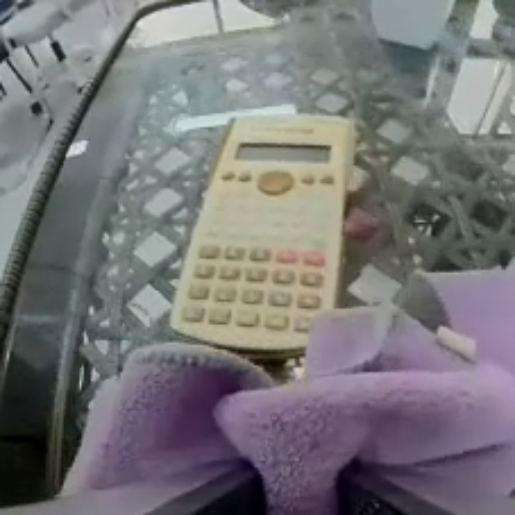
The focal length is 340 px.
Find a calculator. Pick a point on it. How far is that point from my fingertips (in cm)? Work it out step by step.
Where the fingertips would meet: pixel (280, 453), depth ≈ 10.7 cm
Calculator: pixel (266, 230), depth ≈ 16.1 cm
Ahead = object depth − fingertip depth = 16.1 − 10.7 = 5.4 cm
Right of the fingertips ≈ -1.0 cm
Down from the fingertips ≈ -8.4 cm
Distance = √(ahead² + right² + down²) = √(5.4² + (-1.0)² + (-8.4)²) = 10.0 cm
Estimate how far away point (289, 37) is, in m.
0.300
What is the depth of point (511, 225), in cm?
19.3
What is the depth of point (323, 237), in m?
0.159
